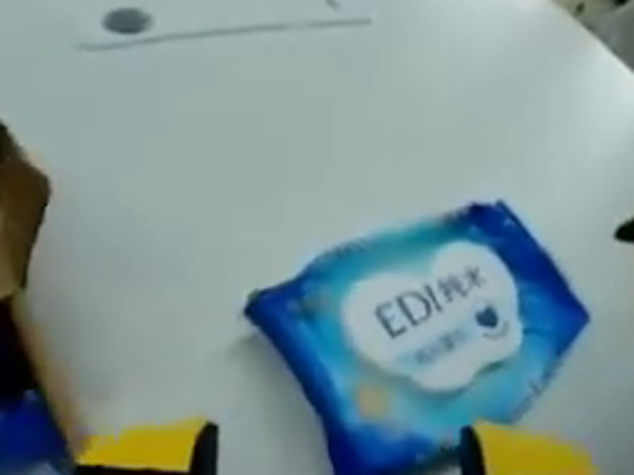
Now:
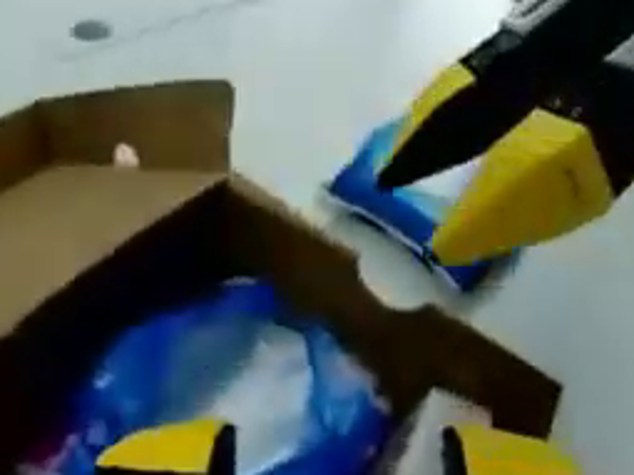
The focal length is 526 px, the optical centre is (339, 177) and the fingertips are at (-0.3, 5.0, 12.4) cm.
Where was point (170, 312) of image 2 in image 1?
out of view
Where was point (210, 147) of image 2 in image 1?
[22, 252]
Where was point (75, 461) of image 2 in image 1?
out of view
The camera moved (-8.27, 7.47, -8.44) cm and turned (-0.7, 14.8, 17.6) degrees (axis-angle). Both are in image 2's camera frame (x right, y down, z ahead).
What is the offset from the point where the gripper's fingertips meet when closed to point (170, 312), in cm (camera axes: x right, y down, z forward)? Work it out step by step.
In image 1: out of view, so can't triangulate
Estimated depth ≈ 18.7 cm
Right of the camera ≈ -6.4 cm
Down from the camera ≈ 5.1 cm
Offset = (right, down, depth) − fingertips = (-6.4, 5.1, 18.7) − (-0.3, 5.0, 12.4) = (-6.1, 0.1, 6.3) cm
Would the fingertips close on that exact spot? no
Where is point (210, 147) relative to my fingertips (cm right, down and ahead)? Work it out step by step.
In image 1: (22, 252)
Lens distortion: too large to triangulate
Estimated depth ≈ 21.3 cm
Right of the camera ≈ -5.4 cm
Down from the camera ≈ -1.2 cm
Offset = (right, down, depth) − fingertips = (-5.4, -1.2, 21.3) − (-0.3, 5.0, 12.4) = (-5.1, -6.2, 8.9) cm
Would the fingertips close on that exact spot? no
